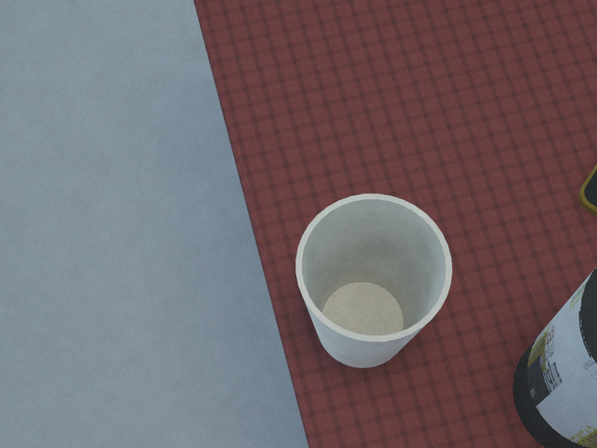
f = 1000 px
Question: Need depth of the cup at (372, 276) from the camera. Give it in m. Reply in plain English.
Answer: The distance between the lens and the cup at (372, 276) is 0.589 m.

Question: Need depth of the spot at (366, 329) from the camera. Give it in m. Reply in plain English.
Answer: The distance between the lens and the spot at (366, 329) is 0.587 m.

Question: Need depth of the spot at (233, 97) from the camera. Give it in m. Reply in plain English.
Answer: The distance between the lens and the spot at (233, 97) is 0.648 m.

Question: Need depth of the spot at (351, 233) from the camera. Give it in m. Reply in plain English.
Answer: The distance between the lens and the spot at (351, 233) is 0.539 m.

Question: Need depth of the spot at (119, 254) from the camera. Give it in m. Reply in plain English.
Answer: The distance between the lens and the spot at (119, 254) is 1.456 m.

